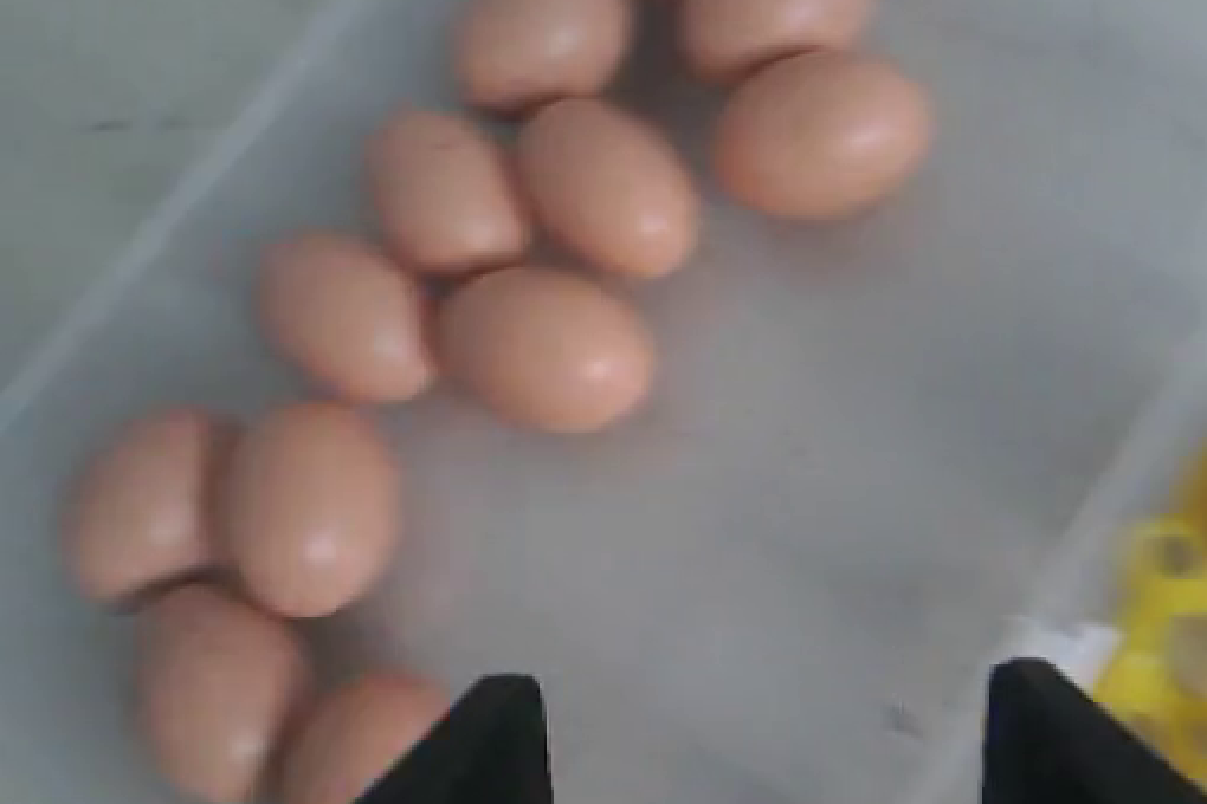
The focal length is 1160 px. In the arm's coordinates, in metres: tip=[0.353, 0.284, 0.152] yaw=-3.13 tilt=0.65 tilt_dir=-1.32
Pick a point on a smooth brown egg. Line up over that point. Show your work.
Smooth brown egg: at (223, 670)
Going straight down, the gripper lands at: (865, 758)
Gap right in the image ~ -0.146 m
Gap up in the image ~ 0.018 m
Image right, in the arm's axes = (cos(yaw), sin(yaw)) = (cos(-3.13), sin(-3.13)) = (-1.000, -0.012)
Image up, in the arm's axes = (-sin(yaw), cos(yaw)) = (0.012, -1.000)
Move = gap right * image right + gap up * image up = -0.146 * (-1.000, -0.012) + 0.018 * (0.012, -1.000) = (0.146, -0.016) m
New position = tip + move = (0.353, 0.284) + (0.146, -0.016) = (0.499, 0.268) m
Length of the move = sqrt(0.146**2 + (-0.016)**2) = 0.147 m
Lined up already (within 0.02 m)? 0.147 >= 0.02, so no
